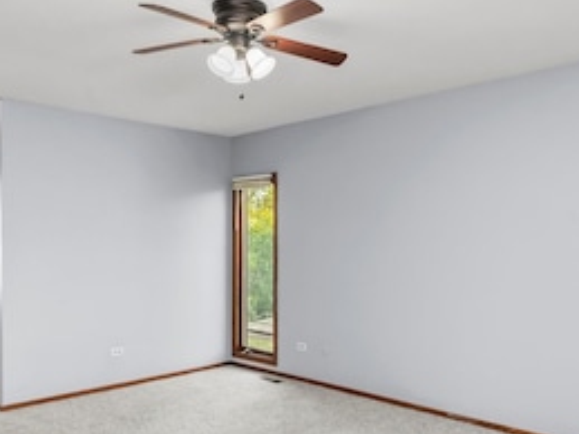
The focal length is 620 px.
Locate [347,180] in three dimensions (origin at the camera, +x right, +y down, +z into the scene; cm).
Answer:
(52, -32, 553)

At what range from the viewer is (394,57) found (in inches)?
156

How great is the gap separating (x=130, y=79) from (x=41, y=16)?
3.96ft

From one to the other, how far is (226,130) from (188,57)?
2.50 metres

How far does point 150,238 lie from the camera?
5.98 meters

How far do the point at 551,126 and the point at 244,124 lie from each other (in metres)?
2.95

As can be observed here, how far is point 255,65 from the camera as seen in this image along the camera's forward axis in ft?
10.0

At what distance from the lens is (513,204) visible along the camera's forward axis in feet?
14.3

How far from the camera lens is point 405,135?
510 centimetres

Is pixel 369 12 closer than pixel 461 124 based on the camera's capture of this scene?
Yes

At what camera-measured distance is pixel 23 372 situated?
198 inches

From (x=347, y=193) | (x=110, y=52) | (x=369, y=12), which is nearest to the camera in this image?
(x=369, y=12)

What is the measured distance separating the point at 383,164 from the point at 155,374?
9.69 feet

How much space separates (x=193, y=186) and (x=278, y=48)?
136 inches

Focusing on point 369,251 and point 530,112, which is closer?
point 530,112

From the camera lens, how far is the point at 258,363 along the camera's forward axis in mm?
6408

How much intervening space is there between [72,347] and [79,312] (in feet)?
1.02

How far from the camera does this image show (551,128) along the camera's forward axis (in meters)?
4.19

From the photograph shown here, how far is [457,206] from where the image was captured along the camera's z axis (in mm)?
4711

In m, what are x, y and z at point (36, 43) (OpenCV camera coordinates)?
(-1.48, -1.01, 3.71)

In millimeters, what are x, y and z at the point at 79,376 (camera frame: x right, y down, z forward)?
(-1830, 1403, 5394)

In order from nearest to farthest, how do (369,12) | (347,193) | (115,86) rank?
(369,12) < (115,86) < (347,193)

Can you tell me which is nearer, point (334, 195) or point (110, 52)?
point (110, 52)
